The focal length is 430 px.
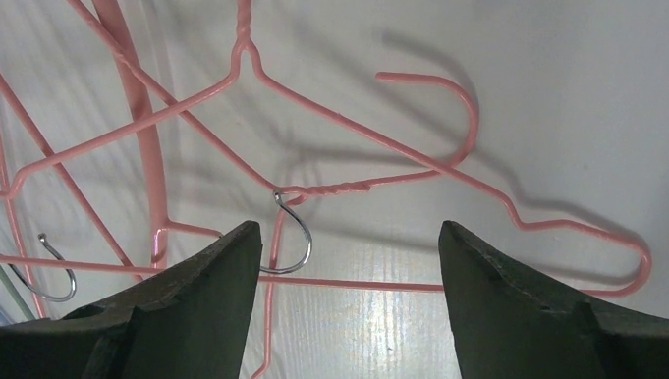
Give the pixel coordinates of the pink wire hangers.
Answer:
(357, 132)

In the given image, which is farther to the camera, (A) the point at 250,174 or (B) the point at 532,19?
(A) the point at 250,174

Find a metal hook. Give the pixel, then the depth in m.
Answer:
(308,238), 0.246 m

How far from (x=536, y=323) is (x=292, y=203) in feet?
0.587

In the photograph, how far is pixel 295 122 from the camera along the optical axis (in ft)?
0.703

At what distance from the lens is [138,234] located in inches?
10.90

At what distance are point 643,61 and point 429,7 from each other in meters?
0.091

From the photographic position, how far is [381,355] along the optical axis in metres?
0.285

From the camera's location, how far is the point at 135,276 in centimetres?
29.6

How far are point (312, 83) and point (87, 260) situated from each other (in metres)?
0.212

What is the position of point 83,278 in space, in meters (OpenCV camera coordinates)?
(-0.178, 0.063, 0.310)

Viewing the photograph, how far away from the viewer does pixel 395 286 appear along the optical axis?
25.1 centimetres

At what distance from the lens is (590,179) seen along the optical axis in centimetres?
19.5

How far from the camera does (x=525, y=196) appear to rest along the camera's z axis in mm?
207

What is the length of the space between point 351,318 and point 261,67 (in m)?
0.165

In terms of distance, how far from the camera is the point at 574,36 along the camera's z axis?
167 millimetres

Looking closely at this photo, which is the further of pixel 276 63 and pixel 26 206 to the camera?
pixel 26 206

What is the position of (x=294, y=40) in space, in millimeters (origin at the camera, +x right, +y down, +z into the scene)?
(-18, -68, 194)

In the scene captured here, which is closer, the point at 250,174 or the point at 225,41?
the point at 225,41
